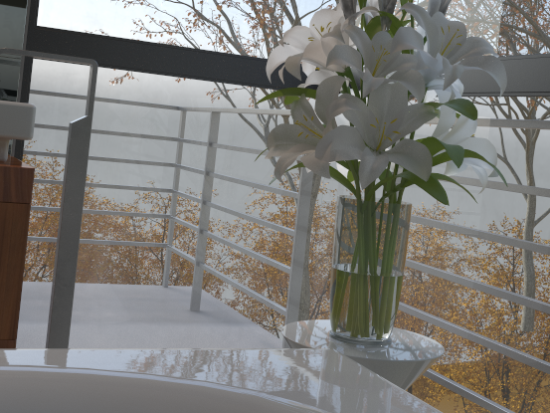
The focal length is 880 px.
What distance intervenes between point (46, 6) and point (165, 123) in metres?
0.95

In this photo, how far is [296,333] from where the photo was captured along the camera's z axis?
166 centimetres

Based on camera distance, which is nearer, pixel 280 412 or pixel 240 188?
pixel 280 412

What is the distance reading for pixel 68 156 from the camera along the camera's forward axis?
227 cm

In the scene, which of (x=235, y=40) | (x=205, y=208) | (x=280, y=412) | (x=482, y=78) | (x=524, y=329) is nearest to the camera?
(x=280, y=412)

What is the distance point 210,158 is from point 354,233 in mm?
7034

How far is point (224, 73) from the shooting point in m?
2.72

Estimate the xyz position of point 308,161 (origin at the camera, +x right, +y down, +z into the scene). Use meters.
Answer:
(0.06, -0.08, 1.50)

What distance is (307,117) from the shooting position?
5.22ft

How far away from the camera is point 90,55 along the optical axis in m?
2.56

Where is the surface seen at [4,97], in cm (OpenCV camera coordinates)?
(-75, -31, 246)

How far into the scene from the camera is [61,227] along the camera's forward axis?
2.29m

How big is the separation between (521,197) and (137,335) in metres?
4.43

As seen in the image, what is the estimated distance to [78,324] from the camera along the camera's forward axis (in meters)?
7.58

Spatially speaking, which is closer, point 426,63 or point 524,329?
point 426,63

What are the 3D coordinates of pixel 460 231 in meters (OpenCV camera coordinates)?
(1.33, 0.18, 6.32)

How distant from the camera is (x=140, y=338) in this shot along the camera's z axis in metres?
7.65

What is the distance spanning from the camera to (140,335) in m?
7.68

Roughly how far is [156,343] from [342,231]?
6.32 m

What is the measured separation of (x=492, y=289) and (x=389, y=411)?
5.02 metres

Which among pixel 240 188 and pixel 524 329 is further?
pixel 524 329

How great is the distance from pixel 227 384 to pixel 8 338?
3.45 feet

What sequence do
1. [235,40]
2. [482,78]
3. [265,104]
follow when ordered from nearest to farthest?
1. [482,78]
2. [265,104]
3. [235,40]
